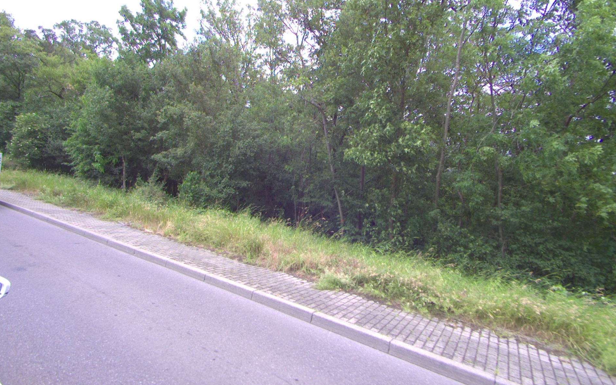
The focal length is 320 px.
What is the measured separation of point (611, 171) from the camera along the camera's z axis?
283 inches

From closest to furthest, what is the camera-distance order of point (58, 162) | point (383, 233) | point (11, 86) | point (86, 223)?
point (86, 223) → point (383, 233) → point (58, 162) → point (11, 86)

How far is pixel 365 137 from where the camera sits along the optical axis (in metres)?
9.78

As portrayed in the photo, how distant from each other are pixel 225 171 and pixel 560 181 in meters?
12.5

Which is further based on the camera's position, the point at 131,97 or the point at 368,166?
the point at 131,97

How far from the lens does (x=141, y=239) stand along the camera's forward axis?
23.3 feet

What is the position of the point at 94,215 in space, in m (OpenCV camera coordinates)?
(-6.33, 0.66, 9.53)

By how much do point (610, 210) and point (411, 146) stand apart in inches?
177

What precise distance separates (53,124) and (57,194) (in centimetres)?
1496

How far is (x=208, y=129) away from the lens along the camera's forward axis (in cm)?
1446

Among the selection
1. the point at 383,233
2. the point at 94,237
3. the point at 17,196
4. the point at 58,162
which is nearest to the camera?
the point at 94,237

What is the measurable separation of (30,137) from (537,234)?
28.6 m

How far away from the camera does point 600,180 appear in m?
7.86

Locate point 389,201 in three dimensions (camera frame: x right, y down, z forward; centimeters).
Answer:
(319, 36, 1241)

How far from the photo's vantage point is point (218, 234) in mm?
7378

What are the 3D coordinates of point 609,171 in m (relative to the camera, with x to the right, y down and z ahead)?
(7.64, -0.52, 8.07)

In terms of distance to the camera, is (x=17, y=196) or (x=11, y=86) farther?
(x=11, y=86)

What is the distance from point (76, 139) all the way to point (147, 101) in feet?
18.8

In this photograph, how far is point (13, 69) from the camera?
76.0 feet

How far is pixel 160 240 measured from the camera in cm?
716

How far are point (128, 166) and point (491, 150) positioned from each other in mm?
18490

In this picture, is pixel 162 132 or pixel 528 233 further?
pixel 162 132

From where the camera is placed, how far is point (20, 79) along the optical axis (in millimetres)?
25232
